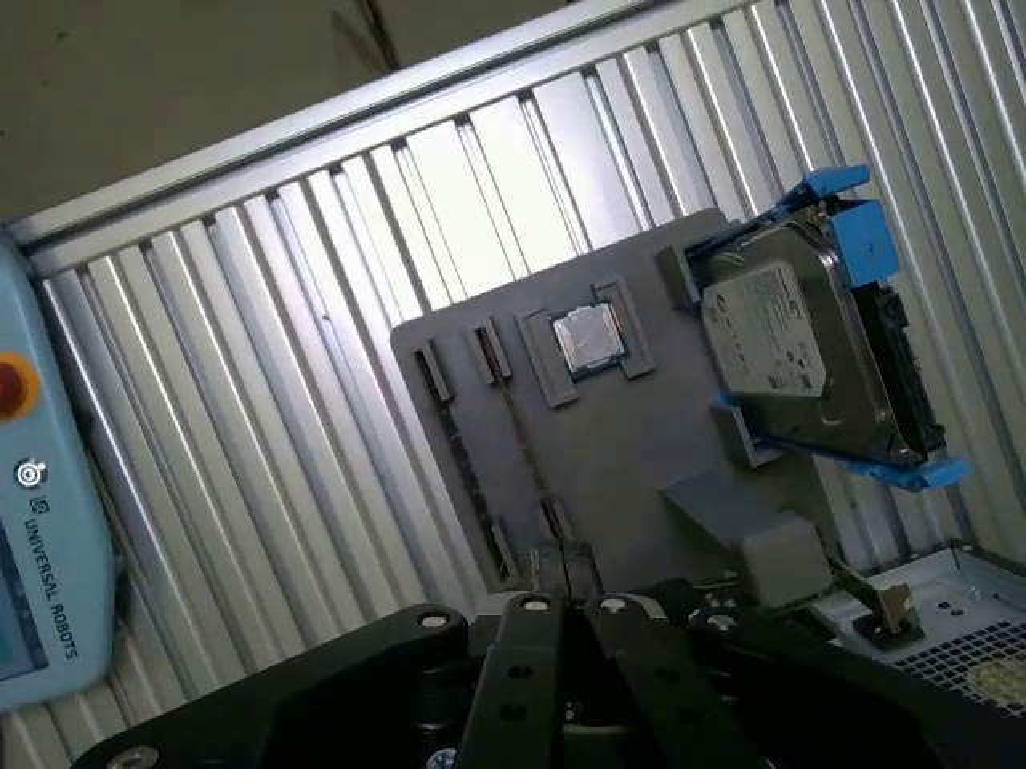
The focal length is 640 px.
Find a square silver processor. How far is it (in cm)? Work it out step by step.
Position in the image: (589, 337)
Opposite edges: (579, 307), (599, 367)
Span in pixels = sqrt((599 - 579)**2 + (367 - 307)**2) = 63 px
Physical span ~ 3.5 cm
Distance = focal length * physical span / span in pixels = 640 * 3.5 / 63 = 35.6 cm
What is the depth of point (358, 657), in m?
0.101
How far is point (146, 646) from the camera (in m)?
0.379
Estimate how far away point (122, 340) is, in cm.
36.8
